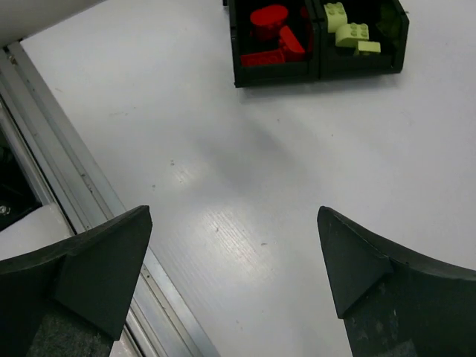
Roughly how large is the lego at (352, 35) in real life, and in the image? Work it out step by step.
Physical size: about 5.0 cm
Opposite edges: (335, 35), (368, 35)
Apparent size = 368 - 335 = 33 px
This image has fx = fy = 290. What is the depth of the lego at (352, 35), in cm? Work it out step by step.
Distance from the camera = focal length * physical size / apparent size = 290 * 5.0 / 33 = 43.9 cm
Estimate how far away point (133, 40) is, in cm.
50.8
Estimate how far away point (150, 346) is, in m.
0.31
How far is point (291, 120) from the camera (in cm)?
41.8
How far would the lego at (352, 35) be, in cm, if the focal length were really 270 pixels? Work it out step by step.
Distance from the camera = focal length * physical size / apparent size = 270 * 5.0 / 33 = 40.9 cm
